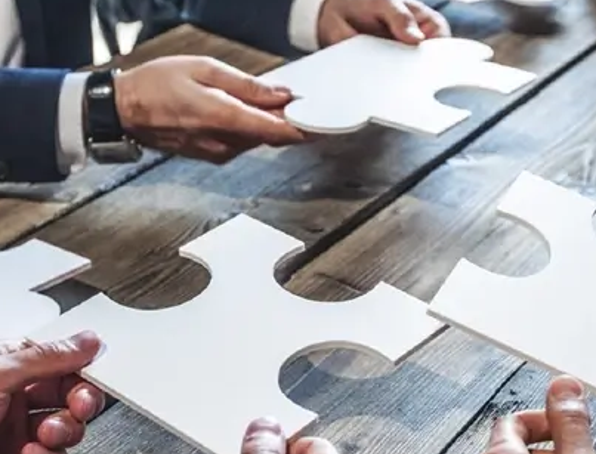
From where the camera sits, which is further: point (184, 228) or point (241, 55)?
point (241, 55)

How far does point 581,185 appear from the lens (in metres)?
1.11

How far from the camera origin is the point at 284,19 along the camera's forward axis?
135 cm

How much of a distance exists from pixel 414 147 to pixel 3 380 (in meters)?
0.61

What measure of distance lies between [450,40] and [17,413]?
0.73m

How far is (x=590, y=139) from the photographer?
1.20m

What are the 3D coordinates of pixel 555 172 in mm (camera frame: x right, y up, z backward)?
(289, 61, -1139)

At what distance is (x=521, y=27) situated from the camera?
4.82 ft

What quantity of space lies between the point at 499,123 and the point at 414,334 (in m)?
0.50

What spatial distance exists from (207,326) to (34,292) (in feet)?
0.59

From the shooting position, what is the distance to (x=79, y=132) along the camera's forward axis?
1.11 metres

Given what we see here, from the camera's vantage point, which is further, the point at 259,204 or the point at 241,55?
the point at 241,55

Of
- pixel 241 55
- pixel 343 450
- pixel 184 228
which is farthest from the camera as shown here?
pixel 241 55

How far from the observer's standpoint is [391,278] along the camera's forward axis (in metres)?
0.97

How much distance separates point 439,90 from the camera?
1193 mm

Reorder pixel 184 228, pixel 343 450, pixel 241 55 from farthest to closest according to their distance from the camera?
pixel 241 55, pixel 184 228, pixel 343 450

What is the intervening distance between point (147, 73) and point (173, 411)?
19.6 inches

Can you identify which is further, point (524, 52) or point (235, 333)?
point (524, 52)

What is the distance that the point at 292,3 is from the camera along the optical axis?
134cm

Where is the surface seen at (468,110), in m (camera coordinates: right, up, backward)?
(0.21, 0.14, -1.27)

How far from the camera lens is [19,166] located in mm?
1099

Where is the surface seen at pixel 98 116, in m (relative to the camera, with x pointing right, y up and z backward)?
(-0.21, 0.12, -1.11)

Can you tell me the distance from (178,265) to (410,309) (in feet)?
0.83
